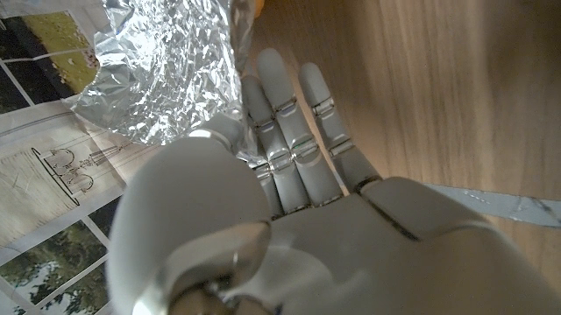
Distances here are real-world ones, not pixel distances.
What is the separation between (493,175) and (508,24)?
0.08 metres

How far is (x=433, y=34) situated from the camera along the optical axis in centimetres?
12.1

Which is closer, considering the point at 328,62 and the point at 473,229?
the point at 473,229

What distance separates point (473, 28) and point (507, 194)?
0.324 feet

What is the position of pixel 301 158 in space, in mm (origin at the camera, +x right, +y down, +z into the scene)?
(15, -2, 110)

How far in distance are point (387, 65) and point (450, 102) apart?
4.8cm

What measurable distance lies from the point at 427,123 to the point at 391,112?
0.087 feet

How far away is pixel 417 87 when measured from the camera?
0.458 feet

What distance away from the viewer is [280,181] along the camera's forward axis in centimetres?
11.4

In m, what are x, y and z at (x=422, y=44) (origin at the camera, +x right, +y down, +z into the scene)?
(0.095, -0.071, 0.127)

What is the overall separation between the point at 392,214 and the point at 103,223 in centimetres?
49.6

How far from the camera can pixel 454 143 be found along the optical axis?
0.14 meters

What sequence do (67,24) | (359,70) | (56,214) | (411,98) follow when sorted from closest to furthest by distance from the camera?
(411,98) < (359,70) < (56,214) < (67,24)

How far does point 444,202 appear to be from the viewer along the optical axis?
64 millimetres

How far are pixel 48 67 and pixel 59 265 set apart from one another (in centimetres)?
32.3

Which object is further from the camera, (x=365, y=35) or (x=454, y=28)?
(x=365, y=35)

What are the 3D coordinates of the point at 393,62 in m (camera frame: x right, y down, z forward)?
(0.087, -0.068, 0.145)

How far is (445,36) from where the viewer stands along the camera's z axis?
4.60 inches

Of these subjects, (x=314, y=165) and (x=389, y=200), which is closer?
(x=389, y=200)

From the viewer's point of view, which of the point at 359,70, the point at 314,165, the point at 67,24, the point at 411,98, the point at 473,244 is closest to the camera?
the point at 473,244

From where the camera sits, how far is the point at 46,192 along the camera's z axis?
0.33 m

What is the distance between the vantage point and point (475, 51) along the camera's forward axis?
11.1 cm

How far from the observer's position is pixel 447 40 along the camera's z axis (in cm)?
11.7
